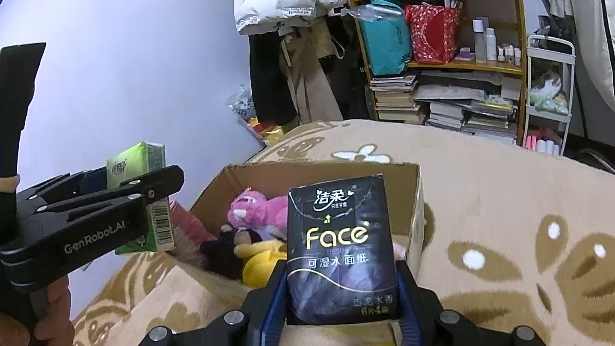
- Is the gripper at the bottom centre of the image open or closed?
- Partly open, around an object
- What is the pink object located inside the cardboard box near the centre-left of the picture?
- A pink plush toy
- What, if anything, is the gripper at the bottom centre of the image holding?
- It is holding a dark pack of tissues labelled "Face".
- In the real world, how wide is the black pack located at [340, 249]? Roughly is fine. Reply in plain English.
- Somewhere near 5 centimeters.
